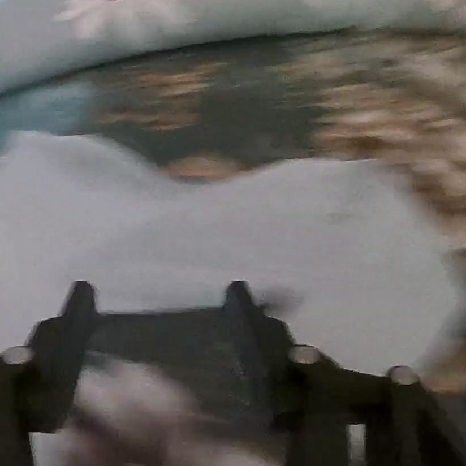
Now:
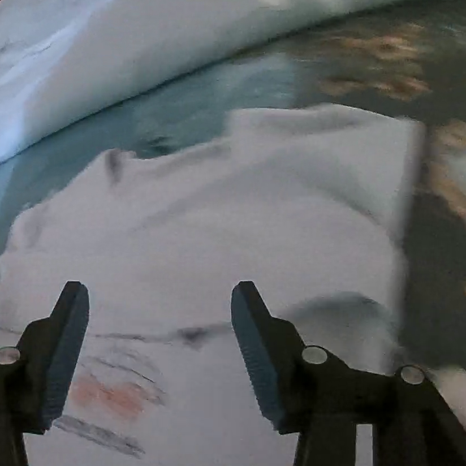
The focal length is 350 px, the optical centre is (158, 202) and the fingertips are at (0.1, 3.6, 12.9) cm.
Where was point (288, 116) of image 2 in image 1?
[49, 141]
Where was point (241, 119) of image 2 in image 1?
[21, 139]
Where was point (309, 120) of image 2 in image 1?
[60, 147]
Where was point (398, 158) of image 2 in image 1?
[115, 186]
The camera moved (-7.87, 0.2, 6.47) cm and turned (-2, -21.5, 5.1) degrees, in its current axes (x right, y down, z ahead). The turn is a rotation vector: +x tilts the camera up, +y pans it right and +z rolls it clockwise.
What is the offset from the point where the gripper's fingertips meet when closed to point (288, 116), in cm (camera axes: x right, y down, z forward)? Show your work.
Match in image 1: (49, 141)
Lens distortion: too large to triangulate
Depth by eye ≈ 24.0 cm
Right of the camera ≈ 9.6 cm
Down from the camera ≈ -6.4 cm
From the fingertips = (right, down, depth) - fingertips = (9.6, -6.4, 24.0) - (0.1, 3.6, 12.9) = (9.5, -10.0, 11.1) cm
If I closed now, would that point be between the fingertips? no
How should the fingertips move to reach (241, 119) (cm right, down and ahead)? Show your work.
Match in image 1: (21, 139)
Lens distortion: too large to triangulate
Depth by eye ≈ 26.9 cm
Right of the camera ≈ 6.7 cm
Down from the camera ≈ -6.7 cm
From the fingertips = (right, down, depth) - fingertips = (6.7, -6.7, 26.9) - (0.1, 3.6, 12.9) = (6.6, -10.3, 14.0) cm
If I closed now, would that point be between the fingertips? no
